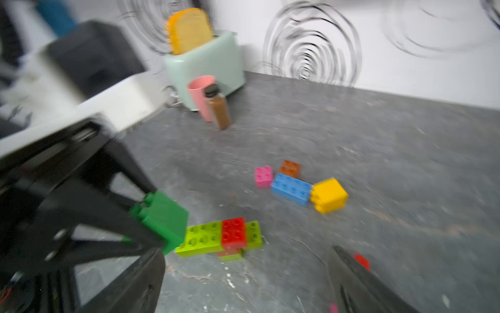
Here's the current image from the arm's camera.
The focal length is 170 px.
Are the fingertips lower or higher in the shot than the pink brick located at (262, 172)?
lower
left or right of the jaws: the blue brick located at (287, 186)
right
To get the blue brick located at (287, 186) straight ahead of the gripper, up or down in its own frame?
down
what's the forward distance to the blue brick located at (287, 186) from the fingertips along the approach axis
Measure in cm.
18.4
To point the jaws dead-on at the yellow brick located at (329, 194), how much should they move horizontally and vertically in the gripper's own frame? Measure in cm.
right by 12.5 and down by 7.9
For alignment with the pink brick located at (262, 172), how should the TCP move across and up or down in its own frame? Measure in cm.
right by 3.2 and down by 8.9
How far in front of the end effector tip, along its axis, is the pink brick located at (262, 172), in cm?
22.5
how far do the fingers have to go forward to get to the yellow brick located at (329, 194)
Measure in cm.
15.0
